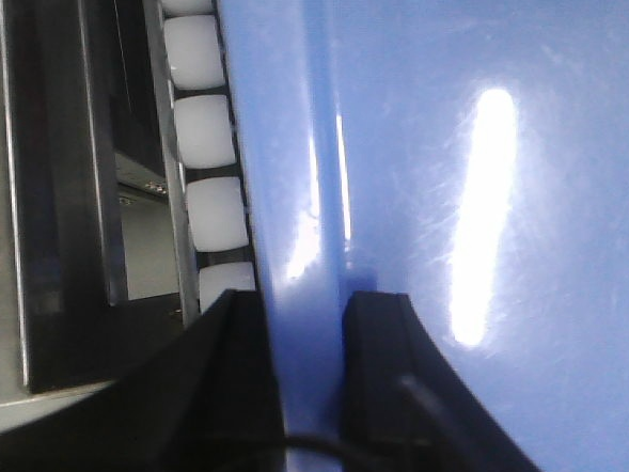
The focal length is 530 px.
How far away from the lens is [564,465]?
142 millimetres

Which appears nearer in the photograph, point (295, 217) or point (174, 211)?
point (295, 217)

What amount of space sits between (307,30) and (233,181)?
0.320ft

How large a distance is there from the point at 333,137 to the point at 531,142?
0.048m

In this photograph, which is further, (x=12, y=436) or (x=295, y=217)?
(x=295, y=217)

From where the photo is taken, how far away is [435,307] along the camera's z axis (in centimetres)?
13.4

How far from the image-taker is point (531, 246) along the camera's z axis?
134 millimetres

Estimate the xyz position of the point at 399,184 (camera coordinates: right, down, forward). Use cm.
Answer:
(2.1, -1.3, 13.0)

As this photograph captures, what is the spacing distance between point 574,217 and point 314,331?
0.255 ft

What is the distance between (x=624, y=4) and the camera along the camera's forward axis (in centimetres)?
12.7

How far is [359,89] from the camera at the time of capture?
0.130 meters

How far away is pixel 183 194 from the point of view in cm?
20.0

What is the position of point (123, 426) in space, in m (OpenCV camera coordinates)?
(-0.023, 0.023, 0.065)

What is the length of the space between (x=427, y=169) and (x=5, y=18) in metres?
0.177

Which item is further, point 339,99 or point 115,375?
point 115,375

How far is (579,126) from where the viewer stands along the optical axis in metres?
0.131

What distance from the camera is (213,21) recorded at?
0.592 feet

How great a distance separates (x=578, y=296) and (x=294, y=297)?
8.1cm

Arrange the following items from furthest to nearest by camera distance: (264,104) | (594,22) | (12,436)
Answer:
(594,22) → (264,104) → (12,436)

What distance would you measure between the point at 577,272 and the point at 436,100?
5.6 centimetres

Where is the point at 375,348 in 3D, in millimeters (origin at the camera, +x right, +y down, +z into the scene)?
(10, 19, 89)

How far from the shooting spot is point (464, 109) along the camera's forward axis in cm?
12.9

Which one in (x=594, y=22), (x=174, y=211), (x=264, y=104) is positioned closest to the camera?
(x=264, y=104)
